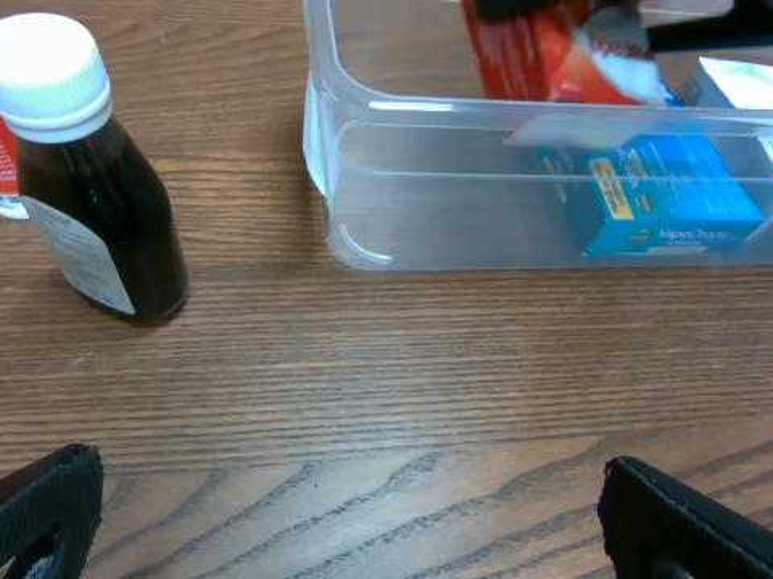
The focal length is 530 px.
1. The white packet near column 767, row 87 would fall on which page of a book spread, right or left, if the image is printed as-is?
right
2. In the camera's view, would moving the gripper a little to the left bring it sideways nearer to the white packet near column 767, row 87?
no
